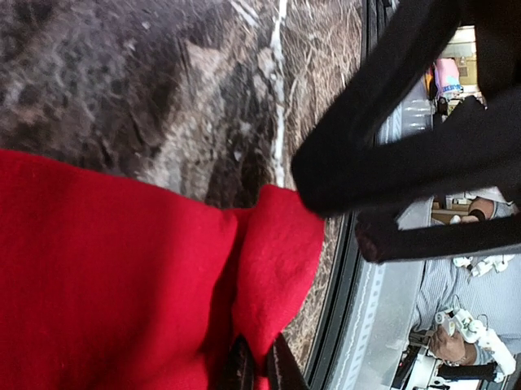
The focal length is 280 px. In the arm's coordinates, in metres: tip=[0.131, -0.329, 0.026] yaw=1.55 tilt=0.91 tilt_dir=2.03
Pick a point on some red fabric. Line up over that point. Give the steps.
Red fabric: pixel (133, 280)
Going straight down, the gripper lands at: (230, 328)
Error right in the picture ≈ -0.040 m
Error up in the picture ≈ 0.032 m
Picture right, in the arm's axes = (cos(yaw), sin(yaw)) = (cos(1.55), sin(1.55)) = (0.021, 1.000)
Picture up, in the arm's axes = (-sin(yaw), cos(yaw)) = (-1.000, 0.021)
Move = error right × picture right + error up × picture up = -0.040 × (0.021, 1.000) + 0.032 × (-1.000, 0.021) = (-0.033, -0.039) m
Goal = tip + move = (0.131, -0.329) + (-0.033, -0.039) = (0.098, -0.368) m
Length of the move = √((-0.033)² + (-0.039)²) = 0.051 m
Lined up before moving (within 0.02 m)? 0.051 ≥ 0.02, so no
